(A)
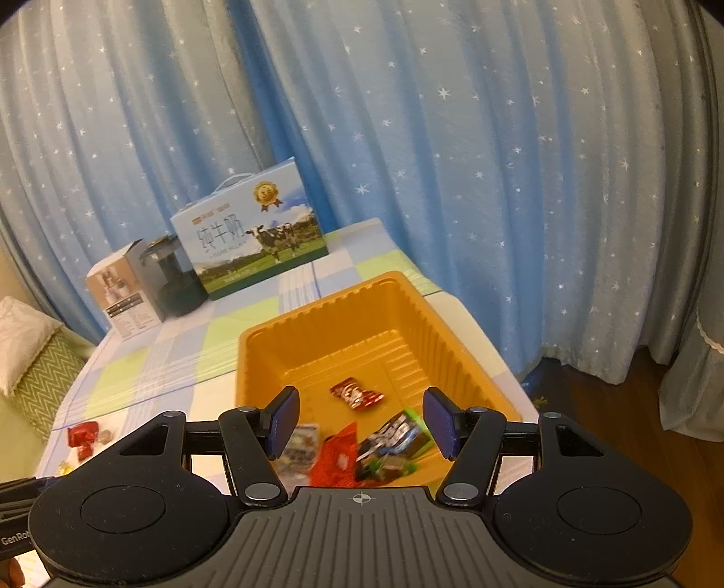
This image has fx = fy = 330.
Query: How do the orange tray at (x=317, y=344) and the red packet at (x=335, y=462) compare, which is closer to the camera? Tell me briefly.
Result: It looks like the red packet is nearer.
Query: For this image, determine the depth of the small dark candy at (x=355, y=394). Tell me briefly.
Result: Roughly 33.6 cm.
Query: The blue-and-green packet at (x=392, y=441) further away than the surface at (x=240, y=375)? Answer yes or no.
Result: no
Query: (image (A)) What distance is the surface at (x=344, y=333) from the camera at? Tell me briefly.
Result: Looks like 42.4 cm.
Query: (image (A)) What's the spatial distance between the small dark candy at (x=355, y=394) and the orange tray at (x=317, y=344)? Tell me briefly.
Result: Around 10.8 cm.
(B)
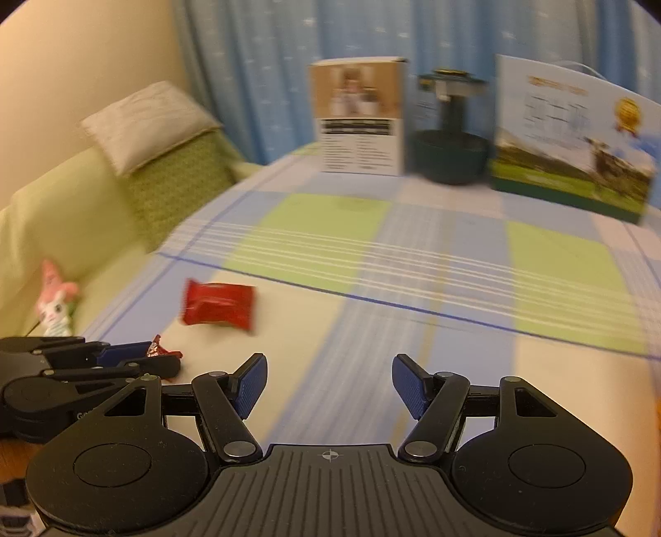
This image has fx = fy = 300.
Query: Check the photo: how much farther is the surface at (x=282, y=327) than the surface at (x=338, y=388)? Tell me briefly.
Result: About 4.8 cm.
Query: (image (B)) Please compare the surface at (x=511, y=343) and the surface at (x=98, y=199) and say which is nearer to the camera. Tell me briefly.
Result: The closer one is the surface at (x=511, y=343).
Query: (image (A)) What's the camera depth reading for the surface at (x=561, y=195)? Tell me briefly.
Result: 77.7 cm or so.
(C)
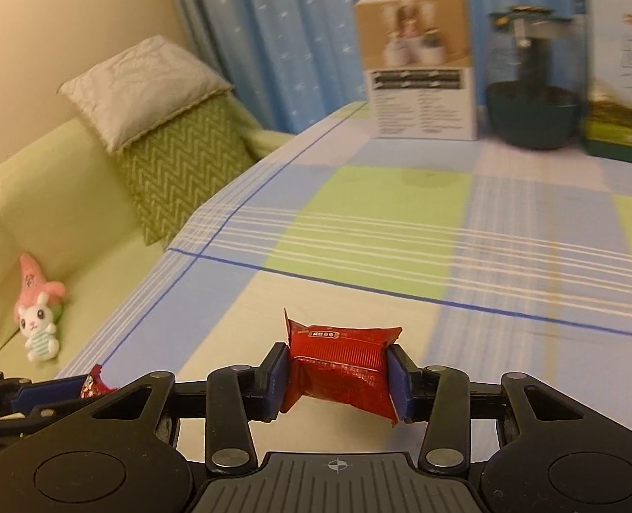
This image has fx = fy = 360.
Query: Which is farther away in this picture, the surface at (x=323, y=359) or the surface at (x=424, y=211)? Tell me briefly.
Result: Probably the surface at (x=424, y=211).
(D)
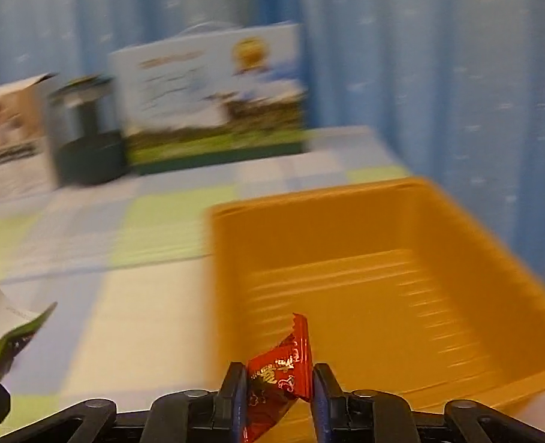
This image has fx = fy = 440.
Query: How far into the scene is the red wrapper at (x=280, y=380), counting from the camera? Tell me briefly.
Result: Its depth is about 13.1 cm.
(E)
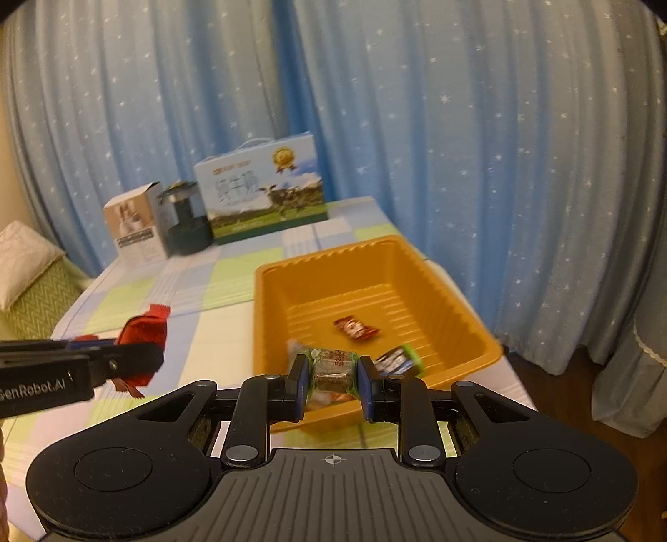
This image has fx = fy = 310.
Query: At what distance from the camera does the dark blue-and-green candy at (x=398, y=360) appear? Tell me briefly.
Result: It's roughly 31.1 cm from the lens.
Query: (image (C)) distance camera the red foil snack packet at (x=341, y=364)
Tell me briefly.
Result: Maybe 12.9 cm.
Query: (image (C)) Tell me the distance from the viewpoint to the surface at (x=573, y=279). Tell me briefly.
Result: Roughly 20.8 cm from the viewpoint.
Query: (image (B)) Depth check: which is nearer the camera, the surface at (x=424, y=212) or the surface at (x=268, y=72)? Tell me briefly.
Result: The surface at (x=424, y=212) is nearer.
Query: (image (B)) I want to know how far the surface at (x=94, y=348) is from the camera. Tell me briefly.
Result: 18.3 cm.
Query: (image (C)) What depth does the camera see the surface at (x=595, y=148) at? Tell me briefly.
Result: Its depth is about 31.7 cm.
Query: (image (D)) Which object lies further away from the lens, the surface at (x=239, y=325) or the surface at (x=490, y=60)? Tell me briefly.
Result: Probably the surface at (x=490, y=60).
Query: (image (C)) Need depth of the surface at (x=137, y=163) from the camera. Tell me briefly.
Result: The surface at (x=137, y=163) sits about 94.6 cm away.
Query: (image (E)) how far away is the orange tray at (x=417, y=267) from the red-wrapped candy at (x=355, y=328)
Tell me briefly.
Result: Around 10.9 cm.
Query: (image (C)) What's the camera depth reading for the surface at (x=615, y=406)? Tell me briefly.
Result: Maybe 13.5 cm.
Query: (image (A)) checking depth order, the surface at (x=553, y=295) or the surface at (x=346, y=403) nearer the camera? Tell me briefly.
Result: Closer: the surface at (x=346, y=403)
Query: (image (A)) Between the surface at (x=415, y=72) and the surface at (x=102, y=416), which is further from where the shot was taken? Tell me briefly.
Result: The surface at (x=415, y=72).
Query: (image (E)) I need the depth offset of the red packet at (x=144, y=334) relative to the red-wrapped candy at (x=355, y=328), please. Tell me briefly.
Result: Depth difference is -20.7 cm.
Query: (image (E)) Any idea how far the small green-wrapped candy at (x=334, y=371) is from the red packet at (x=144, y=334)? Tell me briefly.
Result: I get 11.8 cm.
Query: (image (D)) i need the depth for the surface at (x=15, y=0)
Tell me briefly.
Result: Somewhere near 87.9 cm.
